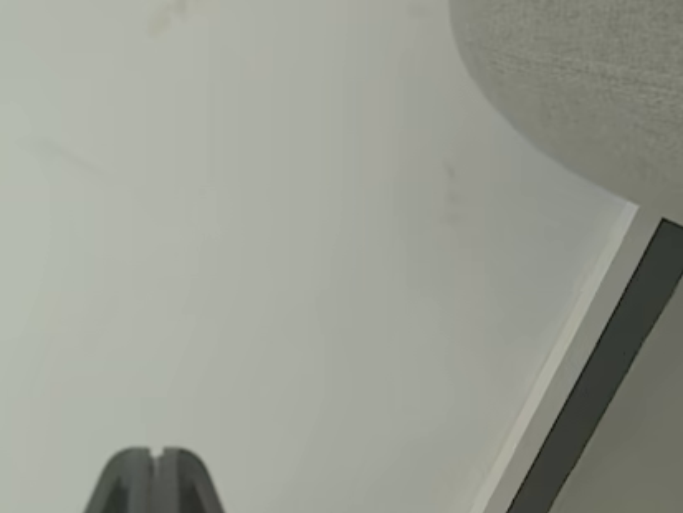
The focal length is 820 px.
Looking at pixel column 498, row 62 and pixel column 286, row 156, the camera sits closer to pixel column 498, row 62.
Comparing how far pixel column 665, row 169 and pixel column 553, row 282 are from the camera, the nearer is pixel column 665, row 169.
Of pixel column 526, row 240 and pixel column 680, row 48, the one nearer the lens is pixel column 680, row 48.
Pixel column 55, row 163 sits 53 cm from the camera.
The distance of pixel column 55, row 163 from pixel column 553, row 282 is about 38 cm.
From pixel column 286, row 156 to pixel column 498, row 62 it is 22 cm.
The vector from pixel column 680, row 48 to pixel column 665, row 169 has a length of 5 cm.
